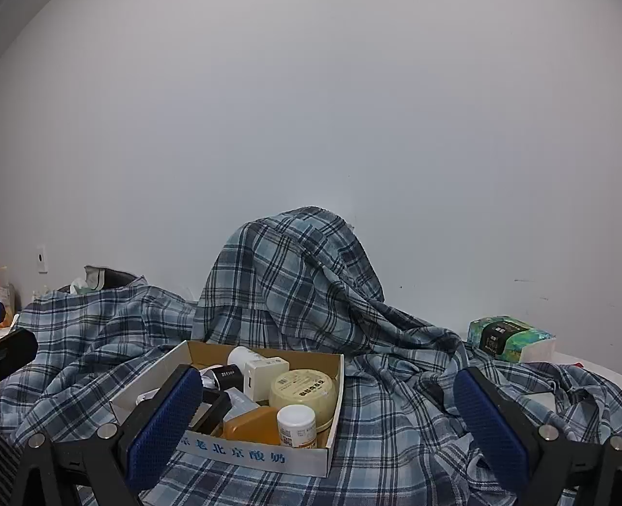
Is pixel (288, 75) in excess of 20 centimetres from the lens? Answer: Yes.
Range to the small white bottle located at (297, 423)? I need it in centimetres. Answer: 21.3
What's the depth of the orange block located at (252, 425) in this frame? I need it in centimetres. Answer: 23.7
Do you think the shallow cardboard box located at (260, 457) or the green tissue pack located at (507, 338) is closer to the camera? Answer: shallow cardboard box
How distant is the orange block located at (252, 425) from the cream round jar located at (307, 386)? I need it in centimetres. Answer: 7.2
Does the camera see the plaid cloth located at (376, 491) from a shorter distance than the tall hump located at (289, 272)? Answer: Yes.
